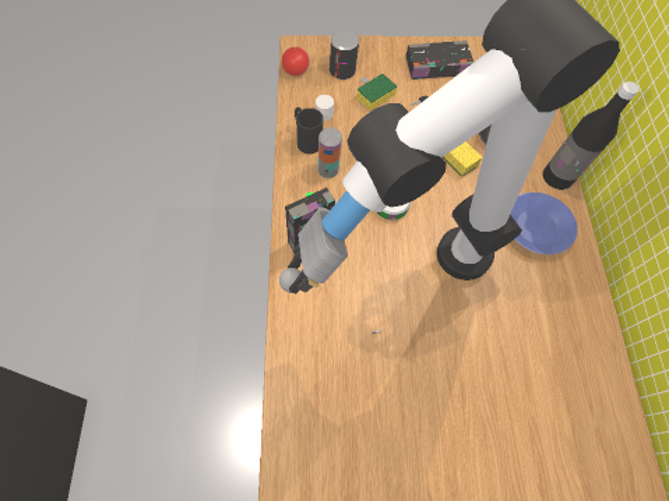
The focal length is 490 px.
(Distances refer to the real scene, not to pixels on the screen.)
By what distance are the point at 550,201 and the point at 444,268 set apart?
1.045 ft

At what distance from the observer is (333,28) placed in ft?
8.817

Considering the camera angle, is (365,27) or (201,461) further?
(365,27)

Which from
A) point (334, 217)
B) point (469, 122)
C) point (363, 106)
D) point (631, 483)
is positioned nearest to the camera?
point (469, 122)

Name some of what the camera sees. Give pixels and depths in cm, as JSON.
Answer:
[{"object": "mug", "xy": [307, 136], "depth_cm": 117.6}, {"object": "sponge", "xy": [376, 91], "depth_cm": 129.3}, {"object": "bottle", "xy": [587, 140], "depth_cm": 107.3}]

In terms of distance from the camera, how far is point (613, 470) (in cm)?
95.6

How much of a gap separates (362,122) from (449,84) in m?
0.115

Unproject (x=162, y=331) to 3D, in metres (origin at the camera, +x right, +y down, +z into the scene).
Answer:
(-0.685, 0.323, 1.907)

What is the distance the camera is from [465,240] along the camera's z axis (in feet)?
3.353

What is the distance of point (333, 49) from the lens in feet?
4.180

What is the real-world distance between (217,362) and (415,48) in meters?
1.303

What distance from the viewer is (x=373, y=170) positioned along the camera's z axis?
628 millimetres

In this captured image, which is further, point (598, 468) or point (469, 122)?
point (598, 468)

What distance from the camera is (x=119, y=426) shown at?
1.746 meters

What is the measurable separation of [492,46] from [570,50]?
8.9 centimetres

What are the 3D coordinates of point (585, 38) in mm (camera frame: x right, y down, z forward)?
(240, -203, 484)

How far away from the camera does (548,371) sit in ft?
3.383

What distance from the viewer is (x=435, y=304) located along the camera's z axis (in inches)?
42.57
